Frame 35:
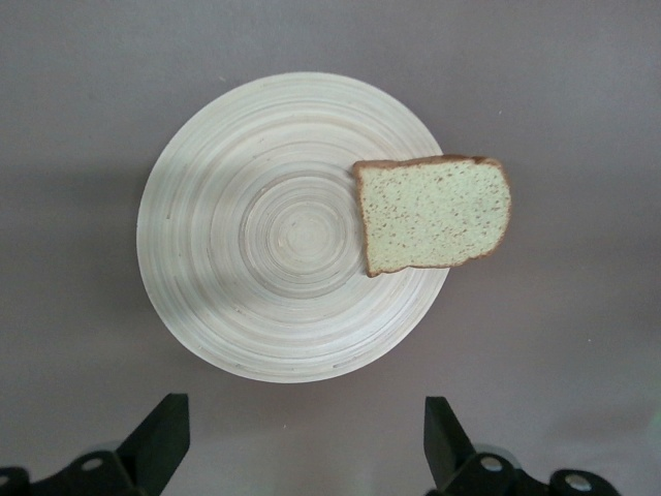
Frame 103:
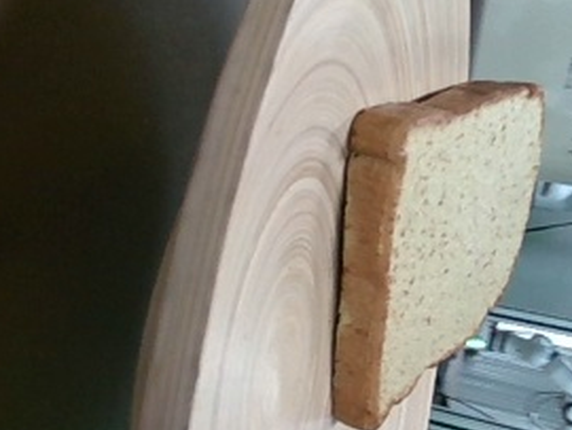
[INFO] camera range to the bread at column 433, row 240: 26.1cm
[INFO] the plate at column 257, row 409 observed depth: 20.0cm
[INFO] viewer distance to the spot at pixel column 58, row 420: 19.0cm
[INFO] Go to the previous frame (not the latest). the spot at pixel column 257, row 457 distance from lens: 48.3cm
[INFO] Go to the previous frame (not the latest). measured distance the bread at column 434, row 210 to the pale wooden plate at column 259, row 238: 16.8cm
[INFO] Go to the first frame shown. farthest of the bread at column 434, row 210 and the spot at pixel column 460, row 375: The spot at pixel column 460, row 375
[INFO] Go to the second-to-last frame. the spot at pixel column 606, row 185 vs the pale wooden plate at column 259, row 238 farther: The spot at pixel column 606, row 185
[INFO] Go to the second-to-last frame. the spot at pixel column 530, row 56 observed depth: 40.8cm
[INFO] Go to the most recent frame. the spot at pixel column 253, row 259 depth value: 18.3cm
